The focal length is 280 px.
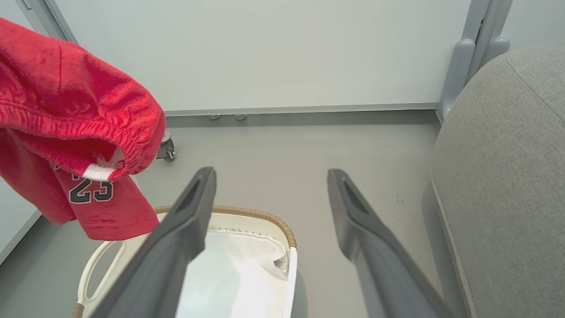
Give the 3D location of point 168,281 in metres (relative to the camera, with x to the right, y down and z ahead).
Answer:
(-0.028, 0.030, 0.066)

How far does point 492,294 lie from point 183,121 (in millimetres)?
880

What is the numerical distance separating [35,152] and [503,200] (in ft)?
1.389

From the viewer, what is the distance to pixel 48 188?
0.212m

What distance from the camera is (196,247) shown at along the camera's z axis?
0.085 metres

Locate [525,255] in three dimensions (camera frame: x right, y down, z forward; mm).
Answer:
(219, 87, 264)

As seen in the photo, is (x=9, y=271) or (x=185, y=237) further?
(x=9, y=271)

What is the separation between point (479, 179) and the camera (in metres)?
0.343

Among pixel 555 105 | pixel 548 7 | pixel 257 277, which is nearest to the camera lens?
pixel 555 105

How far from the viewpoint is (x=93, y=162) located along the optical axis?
0.683 ft

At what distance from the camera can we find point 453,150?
41.8cm

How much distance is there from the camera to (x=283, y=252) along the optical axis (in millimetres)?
436

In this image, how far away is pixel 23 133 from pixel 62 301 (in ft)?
1.754

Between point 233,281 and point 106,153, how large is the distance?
0.340 m

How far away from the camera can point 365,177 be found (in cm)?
67.1

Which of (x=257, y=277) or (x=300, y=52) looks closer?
(x=257, y=277)

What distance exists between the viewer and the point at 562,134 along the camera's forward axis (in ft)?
0.861

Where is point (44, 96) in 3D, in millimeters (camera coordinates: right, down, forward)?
(-159, -42, 172)

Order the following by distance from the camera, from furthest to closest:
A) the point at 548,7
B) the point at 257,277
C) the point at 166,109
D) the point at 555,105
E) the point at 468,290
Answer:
the point at 166,109, the point at 548,7, the point at 257,277, the point at 468,290, the point at 555,105

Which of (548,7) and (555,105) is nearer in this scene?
(555,105)

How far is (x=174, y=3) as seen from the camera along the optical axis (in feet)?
2.016

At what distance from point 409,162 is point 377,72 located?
0.227 m

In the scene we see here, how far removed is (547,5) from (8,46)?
815 mm
